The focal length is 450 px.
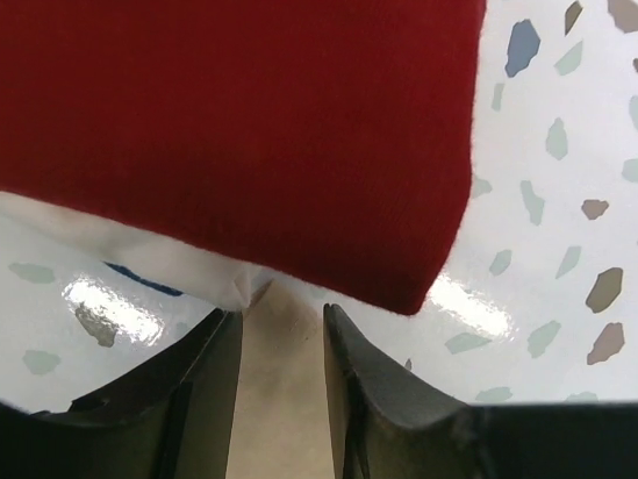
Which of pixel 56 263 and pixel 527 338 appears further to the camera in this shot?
pixel 527 338

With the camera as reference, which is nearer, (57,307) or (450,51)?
(450,51)

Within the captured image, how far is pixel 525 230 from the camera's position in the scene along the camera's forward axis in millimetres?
182

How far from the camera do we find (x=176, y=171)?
60 mm

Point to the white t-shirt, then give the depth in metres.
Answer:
[160, 261], 0.111 metres

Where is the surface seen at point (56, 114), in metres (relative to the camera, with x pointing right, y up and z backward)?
(-0.036, 0.017, -0.060)

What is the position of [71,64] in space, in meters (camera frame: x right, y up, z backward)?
(-0.034, 0.024, -0.061)

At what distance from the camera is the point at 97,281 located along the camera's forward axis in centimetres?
16.8

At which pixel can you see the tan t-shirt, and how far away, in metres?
[277,422], 0.180 metres

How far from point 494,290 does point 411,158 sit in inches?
5.36

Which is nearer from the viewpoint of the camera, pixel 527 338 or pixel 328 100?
pixel 328 100

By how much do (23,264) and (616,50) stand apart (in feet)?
0.795

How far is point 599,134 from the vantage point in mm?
181

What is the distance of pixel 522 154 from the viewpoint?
17.9cm

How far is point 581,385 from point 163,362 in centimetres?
17.6

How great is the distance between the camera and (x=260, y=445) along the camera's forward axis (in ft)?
0.591

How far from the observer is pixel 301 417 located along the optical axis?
0.181 m

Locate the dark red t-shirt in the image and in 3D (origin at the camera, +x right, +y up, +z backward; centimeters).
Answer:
(219, 108), at (-1.3, 1.7, -6.0)

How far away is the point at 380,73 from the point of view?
0.063 meters

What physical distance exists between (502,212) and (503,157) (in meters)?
0.021
